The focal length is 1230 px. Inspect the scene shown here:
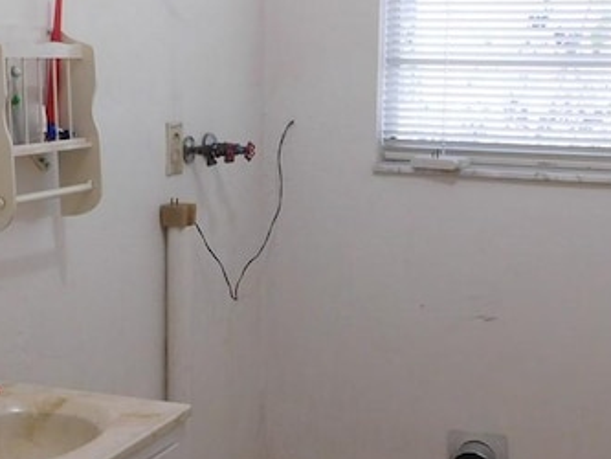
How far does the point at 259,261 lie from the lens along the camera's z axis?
345cm

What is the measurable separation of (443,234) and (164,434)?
1.45 m

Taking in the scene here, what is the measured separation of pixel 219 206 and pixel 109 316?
1.90ft

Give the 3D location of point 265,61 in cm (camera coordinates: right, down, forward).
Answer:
(-11, -46, 340)

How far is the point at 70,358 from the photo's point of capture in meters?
2.57

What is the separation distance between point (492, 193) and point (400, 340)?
48cm

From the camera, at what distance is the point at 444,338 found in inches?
132

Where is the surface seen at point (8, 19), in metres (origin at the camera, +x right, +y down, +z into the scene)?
(-0.56, -0.40, 2.27)

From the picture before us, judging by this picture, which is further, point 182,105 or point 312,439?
point 312,439

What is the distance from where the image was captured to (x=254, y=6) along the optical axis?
3327 mm

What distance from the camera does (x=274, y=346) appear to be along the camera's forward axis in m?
3.53

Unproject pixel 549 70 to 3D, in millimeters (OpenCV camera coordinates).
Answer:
(620, -405, 3196)

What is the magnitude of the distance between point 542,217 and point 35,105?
1450 mm

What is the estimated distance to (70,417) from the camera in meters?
2.08

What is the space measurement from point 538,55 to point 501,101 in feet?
0.49

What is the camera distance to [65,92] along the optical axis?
7.81 ft

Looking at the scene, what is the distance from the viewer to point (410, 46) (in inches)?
130

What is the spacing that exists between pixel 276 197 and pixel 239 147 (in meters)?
0.39

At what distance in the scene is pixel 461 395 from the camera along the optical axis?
336 centimetres
